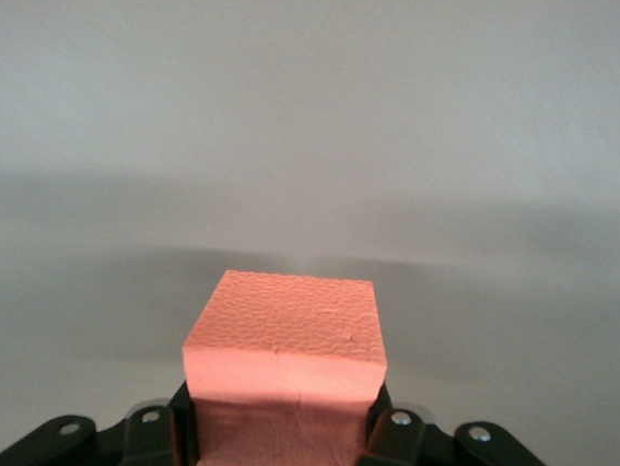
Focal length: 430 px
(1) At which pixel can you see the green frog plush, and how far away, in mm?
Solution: Not found
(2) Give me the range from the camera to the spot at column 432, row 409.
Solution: 288 mm
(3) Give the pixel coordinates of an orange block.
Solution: column 287, row 352
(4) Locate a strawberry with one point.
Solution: Not in frame
